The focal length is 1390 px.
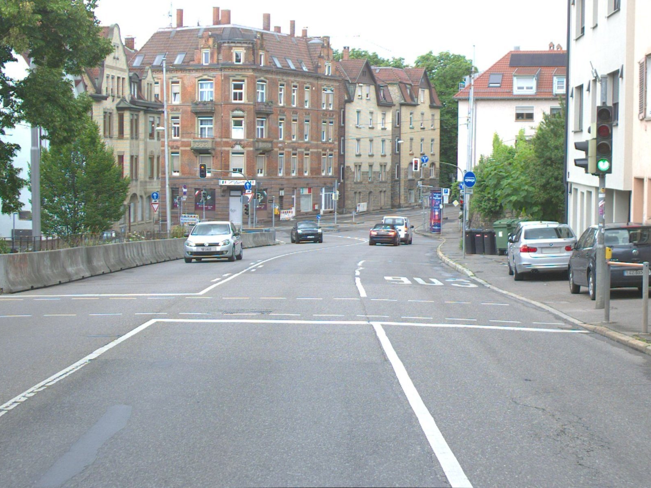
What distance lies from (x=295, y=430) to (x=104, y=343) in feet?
24.0

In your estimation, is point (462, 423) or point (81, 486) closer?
point (81, 486)

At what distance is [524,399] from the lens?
12.5 meters

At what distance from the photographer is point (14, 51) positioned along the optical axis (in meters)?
37.2

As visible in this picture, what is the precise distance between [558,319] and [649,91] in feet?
35.9

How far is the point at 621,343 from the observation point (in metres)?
19.3

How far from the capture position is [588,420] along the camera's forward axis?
11.2m

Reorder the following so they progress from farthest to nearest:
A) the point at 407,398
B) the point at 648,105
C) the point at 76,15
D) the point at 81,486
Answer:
the point at 76,15 → the point at 648,105 → the point at 407,398 → the point at 81,486

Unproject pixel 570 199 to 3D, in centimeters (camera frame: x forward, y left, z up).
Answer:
(4767, -840, 150)

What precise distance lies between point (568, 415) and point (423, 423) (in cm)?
148

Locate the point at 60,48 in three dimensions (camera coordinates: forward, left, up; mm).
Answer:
(37819, 7164, 5265)

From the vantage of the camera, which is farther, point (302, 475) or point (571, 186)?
point (571, 186)

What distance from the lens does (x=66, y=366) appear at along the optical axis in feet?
48.2

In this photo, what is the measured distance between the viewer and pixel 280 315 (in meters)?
22.9

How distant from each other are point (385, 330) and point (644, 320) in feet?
16.3

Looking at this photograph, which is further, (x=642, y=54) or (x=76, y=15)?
(x=76, y=15)

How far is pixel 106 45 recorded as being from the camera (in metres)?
38.1

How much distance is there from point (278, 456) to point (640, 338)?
36.7ft

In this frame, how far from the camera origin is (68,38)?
1486 inches

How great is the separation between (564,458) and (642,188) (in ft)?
80.8

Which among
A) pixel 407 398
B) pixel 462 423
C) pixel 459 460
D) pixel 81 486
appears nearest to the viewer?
pixel 81 486

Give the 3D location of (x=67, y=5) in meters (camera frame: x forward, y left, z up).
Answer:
(34.94, 6.44, 5.93)

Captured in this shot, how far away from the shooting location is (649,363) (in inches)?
659
